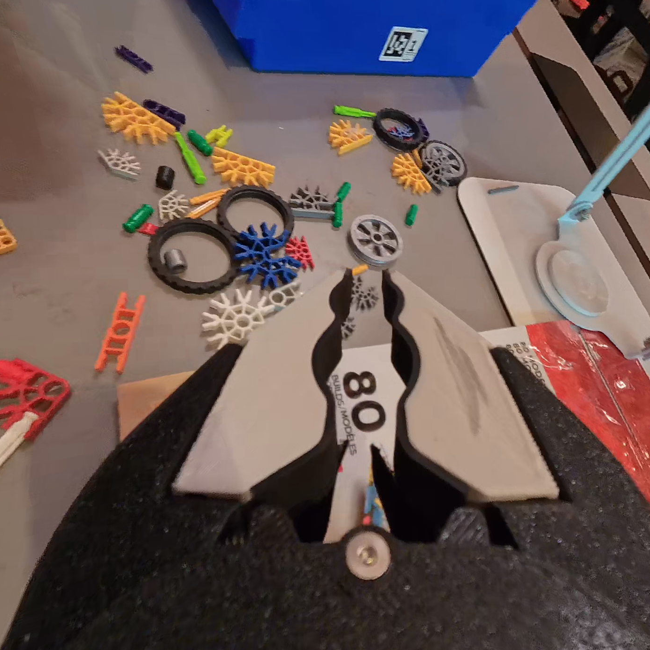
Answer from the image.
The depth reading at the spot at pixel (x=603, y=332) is 0.276 meters.
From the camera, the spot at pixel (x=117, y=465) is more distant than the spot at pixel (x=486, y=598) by 0.026 meters.
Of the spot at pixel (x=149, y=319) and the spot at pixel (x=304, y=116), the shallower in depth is the spot at pixel (x=149, y=319).
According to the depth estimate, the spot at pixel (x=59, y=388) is 0.171 meters from the camera.
